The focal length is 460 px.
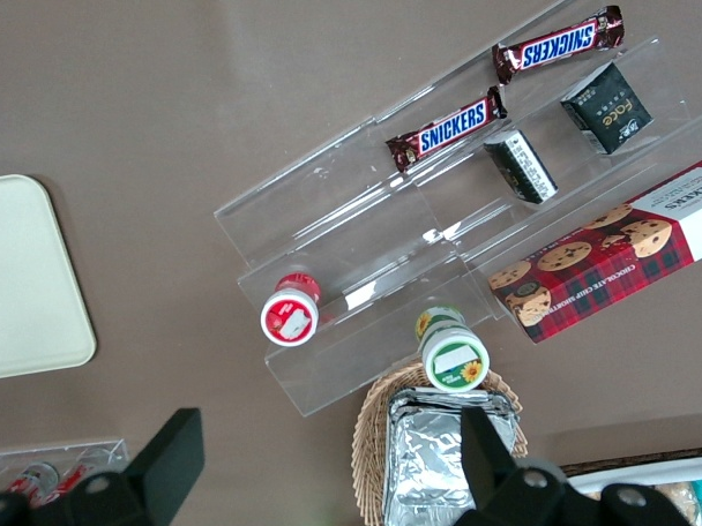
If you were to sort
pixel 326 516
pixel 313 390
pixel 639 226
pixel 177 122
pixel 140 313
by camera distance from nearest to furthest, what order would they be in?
pixel 639 226
pixel 313 390
pixel 177 122
pixel 140 313
pixel 326 516

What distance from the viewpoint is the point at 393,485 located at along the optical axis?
56.6 centimetres

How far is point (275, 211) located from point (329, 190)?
0.236ft

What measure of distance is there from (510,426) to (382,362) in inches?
7.26

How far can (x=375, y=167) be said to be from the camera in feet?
1.821

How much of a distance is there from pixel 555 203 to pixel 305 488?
0.526 meters

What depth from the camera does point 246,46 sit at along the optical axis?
1.736 ft

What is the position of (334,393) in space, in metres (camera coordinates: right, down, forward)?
(-0.018, 0.144, 0.506)

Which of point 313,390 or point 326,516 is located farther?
point 326,516

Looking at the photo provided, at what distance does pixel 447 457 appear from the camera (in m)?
0.563

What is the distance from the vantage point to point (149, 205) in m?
0.573

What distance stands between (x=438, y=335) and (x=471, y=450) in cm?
23.6

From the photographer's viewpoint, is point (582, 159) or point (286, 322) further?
point (582, 159)

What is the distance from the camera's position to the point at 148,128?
21.65 inches

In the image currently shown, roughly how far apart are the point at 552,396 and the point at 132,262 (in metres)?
0.588

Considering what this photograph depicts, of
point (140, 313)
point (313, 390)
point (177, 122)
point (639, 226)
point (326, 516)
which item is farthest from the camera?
point (326, 516)

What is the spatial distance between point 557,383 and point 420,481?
23.1 centimetres

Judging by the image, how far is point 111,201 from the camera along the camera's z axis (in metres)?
0.572

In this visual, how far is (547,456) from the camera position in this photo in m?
0.659

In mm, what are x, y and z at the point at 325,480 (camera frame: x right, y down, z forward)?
(-37, 316, 675)

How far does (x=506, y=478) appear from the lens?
0.103 metres

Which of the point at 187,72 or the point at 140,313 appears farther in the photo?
the point at 140,313

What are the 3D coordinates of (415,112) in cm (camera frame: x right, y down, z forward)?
(7.6, -17.9, 53.9)
